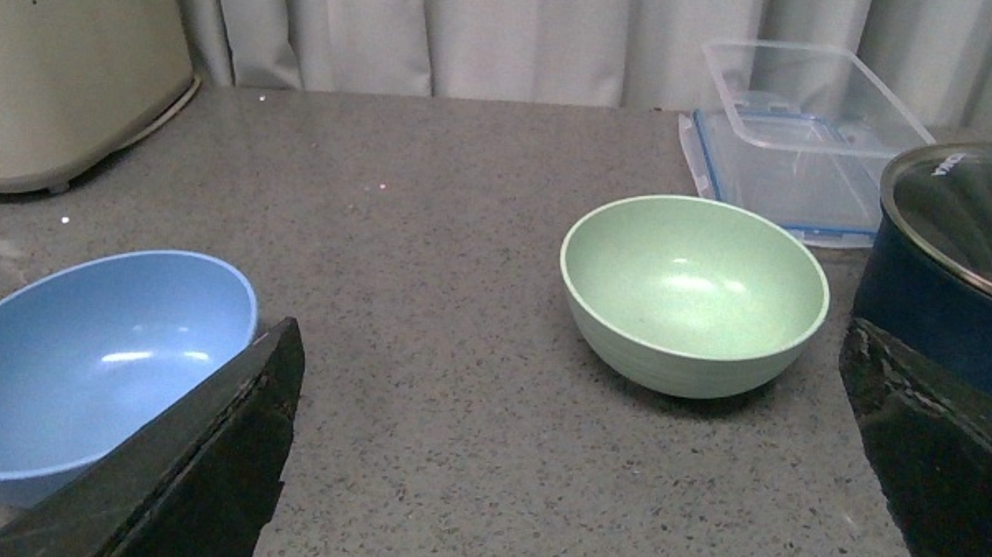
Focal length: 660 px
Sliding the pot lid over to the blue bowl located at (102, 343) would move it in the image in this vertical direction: down.
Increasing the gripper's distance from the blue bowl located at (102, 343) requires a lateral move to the right.
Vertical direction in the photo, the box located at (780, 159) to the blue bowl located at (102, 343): down.
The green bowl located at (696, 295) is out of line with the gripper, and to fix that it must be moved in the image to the left.
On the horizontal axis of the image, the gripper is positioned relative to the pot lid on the left.
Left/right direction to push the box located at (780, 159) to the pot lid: right.
